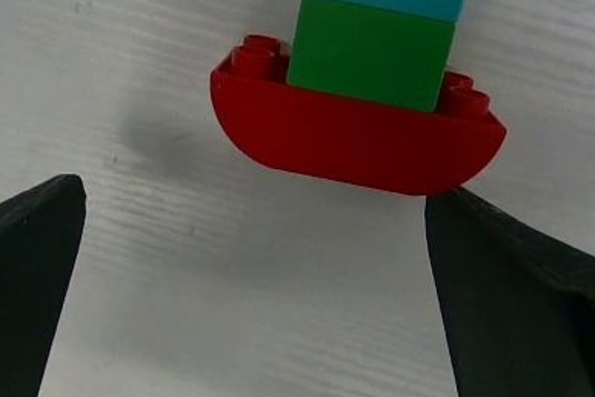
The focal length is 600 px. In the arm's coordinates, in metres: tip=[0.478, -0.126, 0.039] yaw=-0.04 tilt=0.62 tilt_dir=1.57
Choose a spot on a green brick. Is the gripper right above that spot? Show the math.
Green brick: at (362, 51)
Where the gripper would land: (254, 166)
Offset right in the image ≈ 0.025 m
Offset up in the image ≈ 0.036 m
Image right, in the arm's axes = (cos(yaw), sin(yaw)) = (cos(-0.04), sin(-0.04)) = (0.999, -0.040)
Image up, in the arm's axes = (-sin(yaw), cos(yaw)) = (0.040, 0.999)
Move = offset right * image right + offset up * image up = 0.025 * (0.999, -0.040) + 0.036 * (0.040, 0.999) = (0.026, 0.035) m
Goal = tip + move = (0.478, -0.126) + (0.026, 0.035) = (0.504, -0.091) m
Distance to move = sqrt(0.026^2 + 0.035^2) = 0.044 m
Lined up (within 0.02 m)? 0.044 >= 0.02, so no
